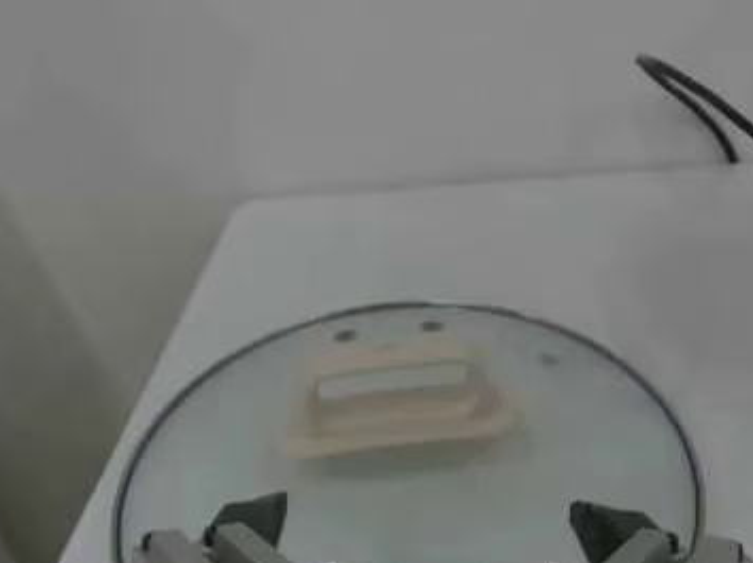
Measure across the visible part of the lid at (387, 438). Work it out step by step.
Real size ~ 27.9 cm
Edges: (149, 438), (685, 438)
Size in pixels = 685 - 149 = 536 px
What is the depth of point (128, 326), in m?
0.742
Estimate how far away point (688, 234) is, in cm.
52.7
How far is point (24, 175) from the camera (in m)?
0.646
